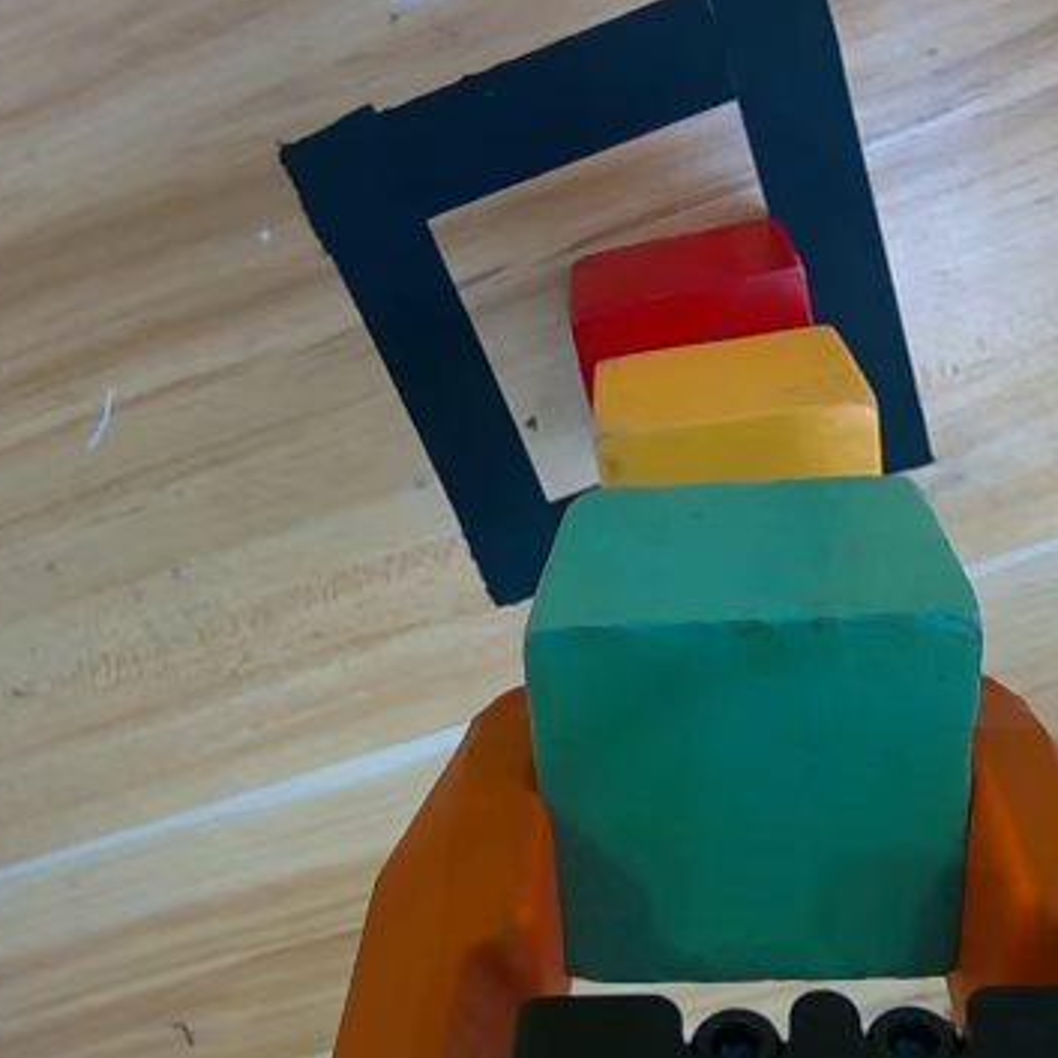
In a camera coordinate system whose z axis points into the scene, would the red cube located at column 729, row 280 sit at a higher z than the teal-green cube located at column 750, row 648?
yes

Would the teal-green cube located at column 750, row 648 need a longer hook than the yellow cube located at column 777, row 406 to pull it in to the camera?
no

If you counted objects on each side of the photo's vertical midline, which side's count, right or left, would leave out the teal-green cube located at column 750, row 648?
left

